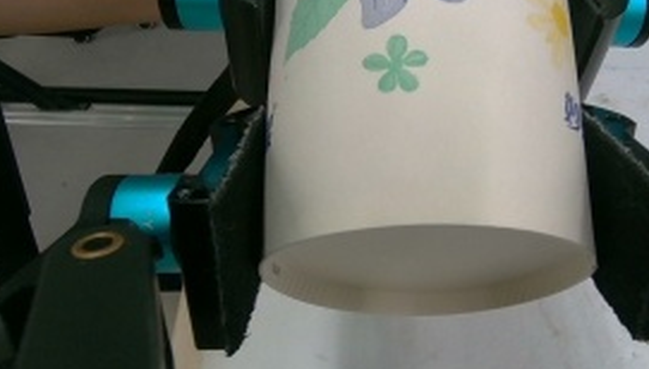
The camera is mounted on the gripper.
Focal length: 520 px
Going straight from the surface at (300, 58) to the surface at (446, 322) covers 159 mm.
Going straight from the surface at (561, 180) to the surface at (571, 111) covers 14 mm.
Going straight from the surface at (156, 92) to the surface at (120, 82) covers 183 mm.
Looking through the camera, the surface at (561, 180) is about 78 mm away.
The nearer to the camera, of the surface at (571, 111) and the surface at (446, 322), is the surface at (571, 111).
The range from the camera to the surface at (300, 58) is 86 mm.
